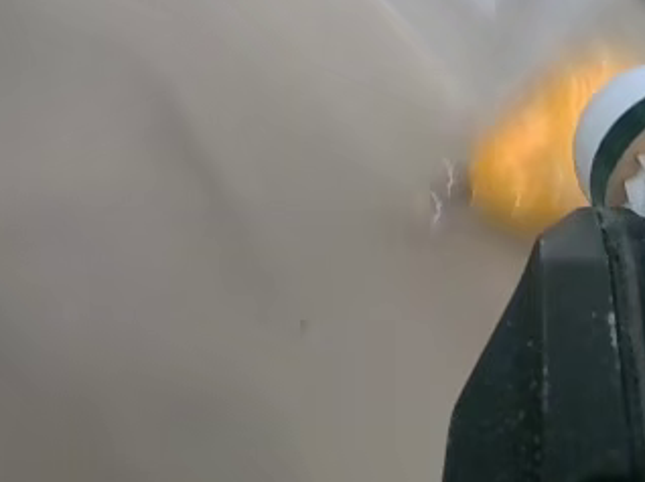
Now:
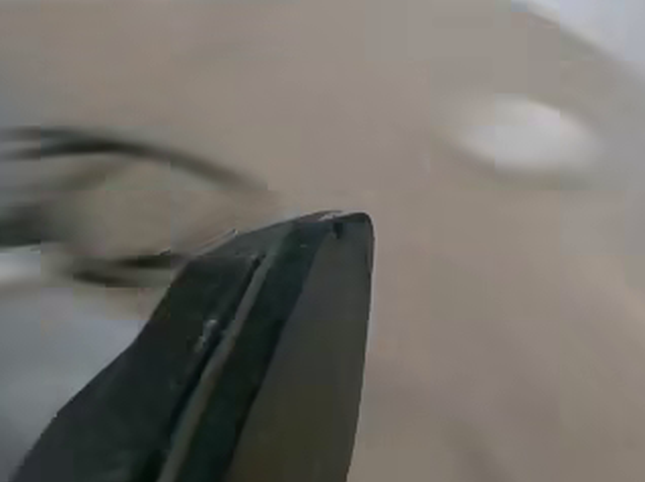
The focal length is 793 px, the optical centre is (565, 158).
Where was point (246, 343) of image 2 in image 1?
on the gripper
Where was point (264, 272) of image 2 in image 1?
on the gripper
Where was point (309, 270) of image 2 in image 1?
on the gripper
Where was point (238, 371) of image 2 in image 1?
on the gripper
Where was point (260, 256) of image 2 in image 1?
on the gripper
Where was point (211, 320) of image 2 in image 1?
on the gripper
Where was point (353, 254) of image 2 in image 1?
on the gripper
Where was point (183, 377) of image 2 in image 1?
on the gripper
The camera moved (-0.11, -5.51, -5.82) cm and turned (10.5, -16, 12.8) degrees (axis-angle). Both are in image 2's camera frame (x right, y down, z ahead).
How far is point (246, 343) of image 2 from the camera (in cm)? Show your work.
Match in image 1: it moves with the camera, so can't triangulate
Estimated depth ≈ 6.5 cm
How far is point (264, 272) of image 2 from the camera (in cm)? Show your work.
Match in image 1: it moves with the camera, so can't triangulate
Estimated depth ≈ 7.3 cm
